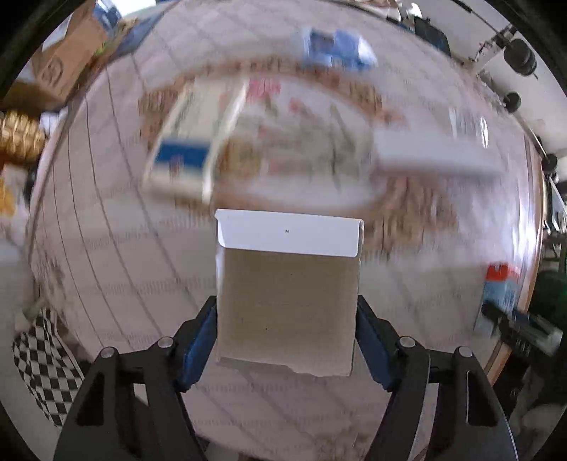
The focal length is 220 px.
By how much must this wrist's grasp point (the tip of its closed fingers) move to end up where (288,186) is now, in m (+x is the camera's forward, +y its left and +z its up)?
(0.066, -0.003, 0.086)

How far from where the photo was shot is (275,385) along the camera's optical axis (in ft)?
0.620

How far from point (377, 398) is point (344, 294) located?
19.8 centimetres

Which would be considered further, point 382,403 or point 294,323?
point 382,403

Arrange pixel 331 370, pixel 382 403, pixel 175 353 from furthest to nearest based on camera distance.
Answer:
pixel 382 403, pixel 331 370, pixel 175 353

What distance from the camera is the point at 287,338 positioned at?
94 millimetres

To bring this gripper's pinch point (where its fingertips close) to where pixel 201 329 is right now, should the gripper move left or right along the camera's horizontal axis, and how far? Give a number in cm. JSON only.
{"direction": "left", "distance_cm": 3.6}

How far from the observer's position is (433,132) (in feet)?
0.648

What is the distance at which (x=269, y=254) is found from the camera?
0.315 ft

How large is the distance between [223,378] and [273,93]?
311mm

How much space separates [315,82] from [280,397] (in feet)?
1.149

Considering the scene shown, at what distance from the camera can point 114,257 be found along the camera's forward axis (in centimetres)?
19.5

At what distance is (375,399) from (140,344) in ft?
0.914

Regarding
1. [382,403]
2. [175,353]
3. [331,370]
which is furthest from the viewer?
[382,403]

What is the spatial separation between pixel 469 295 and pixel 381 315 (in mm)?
130

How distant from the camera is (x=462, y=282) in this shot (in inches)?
7.52

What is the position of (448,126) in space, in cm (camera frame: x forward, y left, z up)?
(19.9, -21.6, 15.3)

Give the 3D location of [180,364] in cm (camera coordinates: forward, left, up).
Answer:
(6.3, 3.8, -4.4)

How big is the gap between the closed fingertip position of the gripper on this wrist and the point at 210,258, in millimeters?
97

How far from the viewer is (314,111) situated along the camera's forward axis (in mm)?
200

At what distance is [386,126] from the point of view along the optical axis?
199 millimetres

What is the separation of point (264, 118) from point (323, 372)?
0.224 metres

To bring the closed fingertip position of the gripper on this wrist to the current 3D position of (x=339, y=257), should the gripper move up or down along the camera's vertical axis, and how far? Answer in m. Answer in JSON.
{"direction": "up", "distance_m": 0.028}

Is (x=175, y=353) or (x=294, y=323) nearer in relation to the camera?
(x=175, y=353)

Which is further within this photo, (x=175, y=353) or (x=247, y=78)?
(x=247, y=78)

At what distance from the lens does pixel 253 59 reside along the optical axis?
0.673ft

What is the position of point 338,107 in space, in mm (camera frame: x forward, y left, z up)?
(201, -58, 146)
